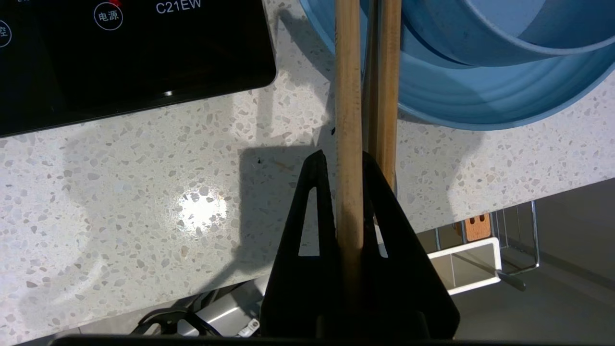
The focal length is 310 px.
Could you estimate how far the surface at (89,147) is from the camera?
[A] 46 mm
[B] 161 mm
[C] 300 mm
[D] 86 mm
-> [B]
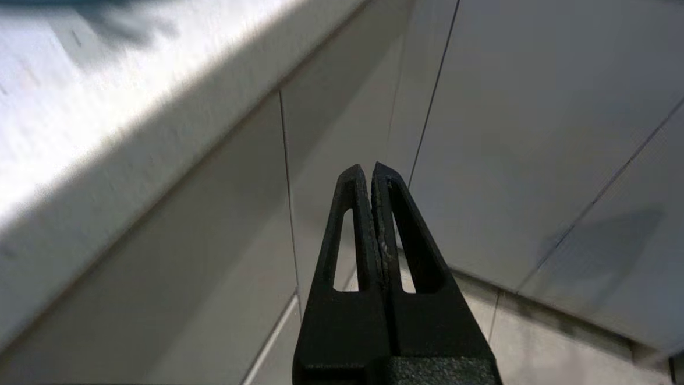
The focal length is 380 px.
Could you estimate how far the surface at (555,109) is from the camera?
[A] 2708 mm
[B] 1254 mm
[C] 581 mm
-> [C]
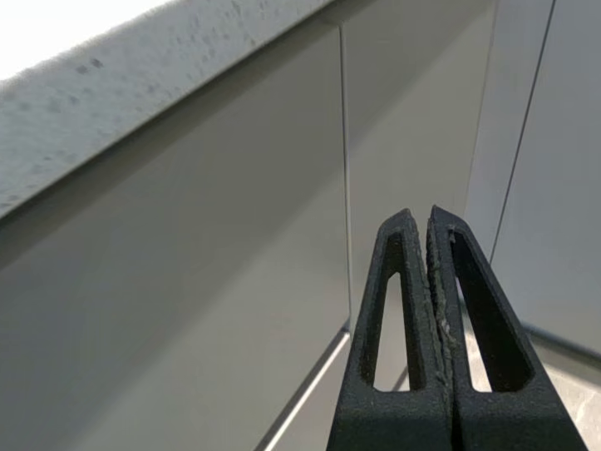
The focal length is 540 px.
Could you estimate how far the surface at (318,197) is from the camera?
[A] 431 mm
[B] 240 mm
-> [A]
